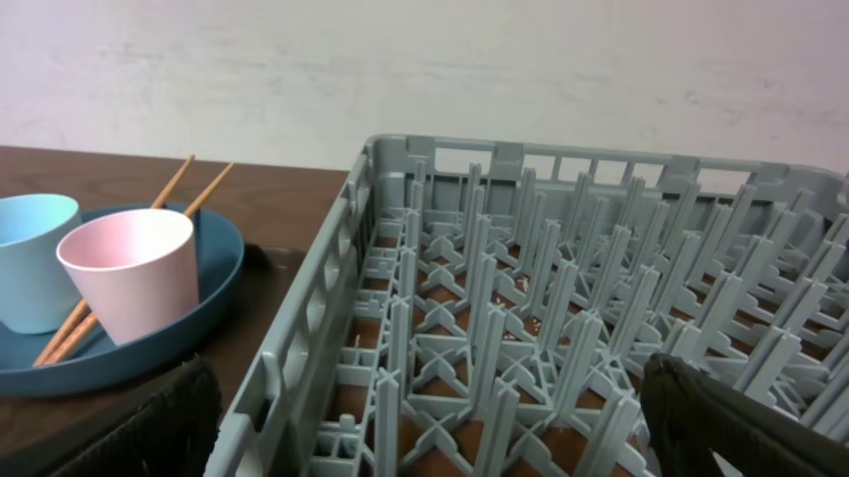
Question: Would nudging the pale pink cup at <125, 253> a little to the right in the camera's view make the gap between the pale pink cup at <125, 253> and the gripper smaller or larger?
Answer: smaller

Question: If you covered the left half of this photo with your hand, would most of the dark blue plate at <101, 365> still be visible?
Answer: no

